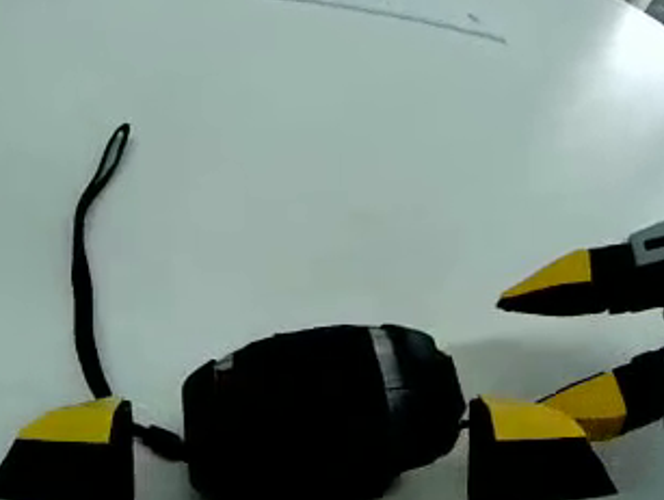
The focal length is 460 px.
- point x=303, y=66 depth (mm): 320
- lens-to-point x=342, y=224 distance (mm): 252
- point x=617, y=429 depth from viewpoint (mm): 150
